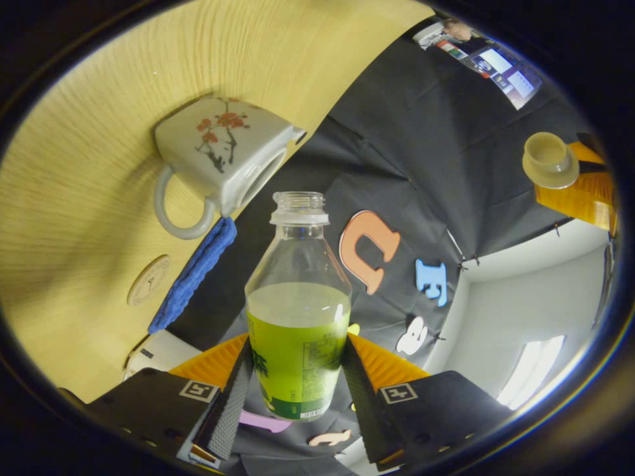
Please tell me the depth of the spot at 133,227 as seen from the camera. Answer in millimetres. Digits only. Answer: 137
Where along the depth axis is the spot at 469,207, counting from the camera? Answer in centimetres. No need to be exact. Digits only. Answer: 100
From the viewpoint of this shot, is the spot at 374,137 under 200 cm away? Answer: Yep.
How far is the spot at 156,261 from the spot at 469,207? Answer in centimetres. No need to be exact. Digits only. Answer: 138
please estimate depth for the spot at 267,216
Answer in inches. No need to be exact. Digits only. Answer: 28
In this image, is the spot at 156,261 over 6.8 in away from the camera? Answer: Yep.
